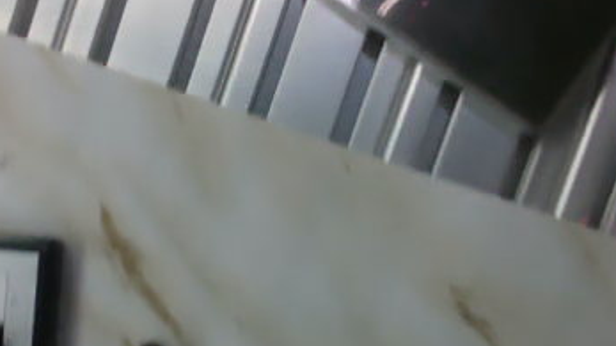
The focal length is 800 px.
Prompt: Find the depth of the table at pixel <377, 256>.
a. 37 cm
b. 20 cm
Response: a

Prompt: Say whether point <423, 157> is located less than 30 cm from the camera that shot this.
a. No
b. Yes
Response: a

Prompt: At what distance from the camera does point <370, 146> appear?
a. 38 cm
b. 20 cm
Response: a

